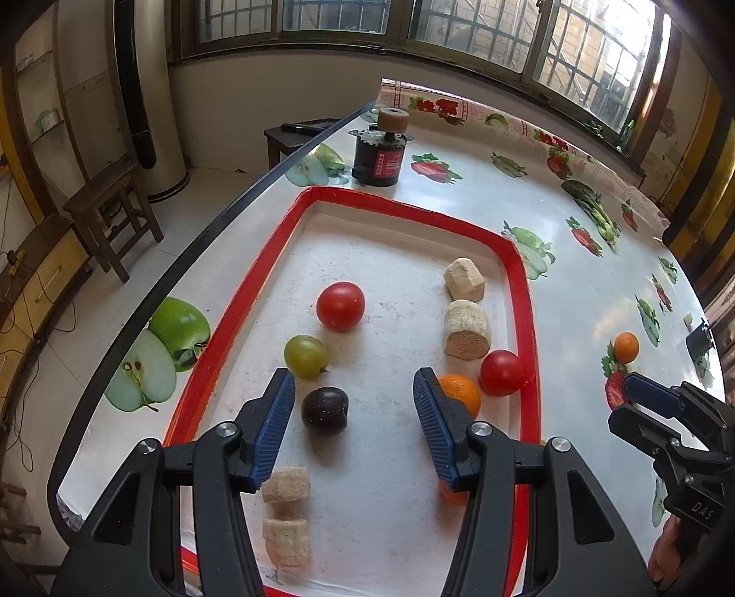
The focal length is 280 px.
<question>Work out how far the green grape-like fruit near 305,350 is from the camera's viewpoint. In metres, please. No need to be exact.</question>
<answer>0.16 m</answer>
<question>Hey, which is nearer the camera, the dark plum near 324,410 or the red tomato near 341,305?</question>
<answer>the dark plum</answer>
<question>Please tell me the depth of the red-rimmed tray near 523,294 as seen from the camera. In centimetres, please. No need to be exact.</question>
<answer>20 cm</answer>
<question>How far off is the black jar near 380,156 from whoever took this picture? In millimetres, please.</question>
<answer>281 mm</answer>
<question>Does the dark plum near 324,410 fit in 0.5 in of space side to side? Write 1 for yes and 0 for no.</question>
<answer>0</answer>
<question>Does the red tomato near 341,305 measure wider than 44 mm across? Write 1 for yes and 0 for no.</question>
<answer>0</answer>
